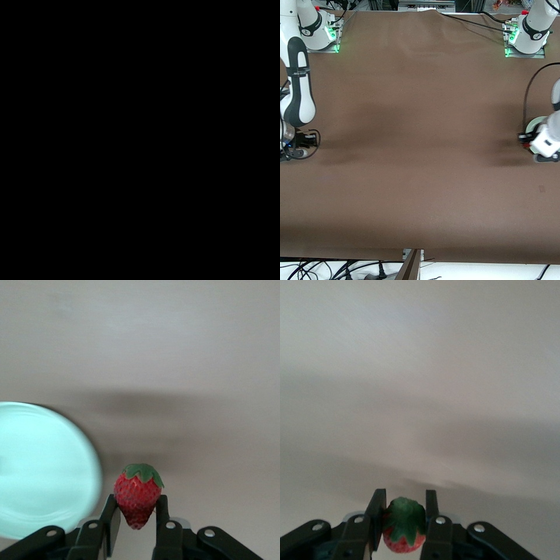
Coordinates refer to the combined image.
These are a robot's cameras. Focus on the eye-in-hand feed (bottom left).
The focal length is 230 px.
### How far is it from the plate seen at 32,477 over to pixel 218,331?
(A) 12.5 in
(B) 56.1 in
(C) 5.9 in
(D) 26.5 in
(A)

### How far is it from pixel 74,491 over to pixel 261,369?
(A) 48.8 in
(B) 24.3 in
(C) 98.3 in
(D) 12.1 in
(D)

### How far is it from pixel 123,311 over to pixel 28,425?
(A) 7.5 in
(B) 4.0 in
(A)

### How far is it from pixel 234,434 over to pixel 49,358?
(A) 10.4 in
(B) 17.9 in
(A)

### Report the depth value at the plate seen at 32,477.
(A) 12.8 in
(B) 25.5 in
(A)

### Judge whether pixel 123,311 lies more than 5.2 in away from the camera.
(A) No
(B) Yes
(B)

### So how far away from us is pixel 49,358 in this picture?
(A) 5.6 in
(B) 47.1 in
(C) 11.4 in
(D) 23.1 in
(C)

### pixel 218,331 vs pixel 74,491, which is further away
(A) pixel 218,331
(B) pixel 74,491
(B)

